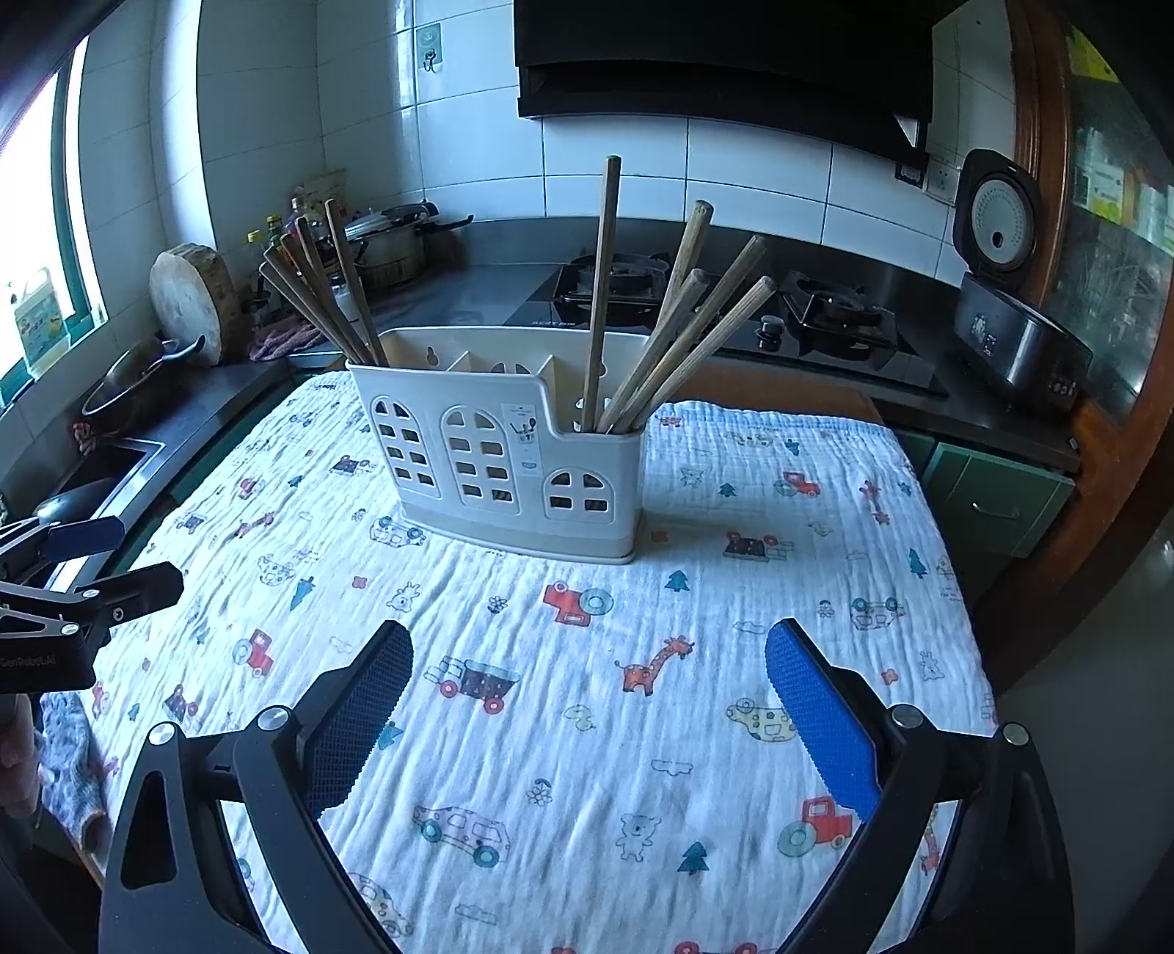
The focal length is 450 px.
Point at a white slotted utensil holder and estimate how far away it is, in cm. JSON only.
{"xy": [470, 412], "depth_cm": 24.8}
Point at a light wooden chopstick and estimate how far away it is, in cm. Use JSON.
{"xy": [605, 246], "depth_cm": 17.3}
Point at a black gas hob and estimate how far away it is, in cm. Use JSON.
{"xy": [825, 326], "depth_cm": 67.6}
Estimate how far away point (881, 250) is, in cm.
77.7
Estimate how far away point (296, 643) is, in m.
0.26
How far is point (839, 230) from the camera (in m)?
0.78
